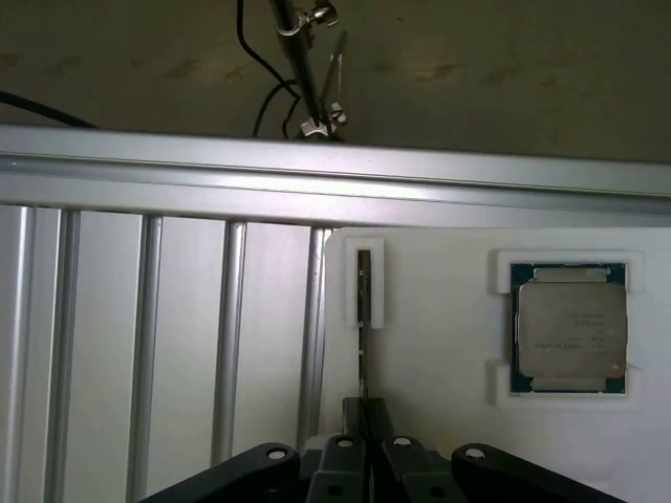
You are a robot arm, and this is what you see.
Depth estimate for the processor chip, please. Roughly is fine.

about 6 inches

Would the processor chip go between two walls 0.85 inches apart? Reply YES or NO.

NO

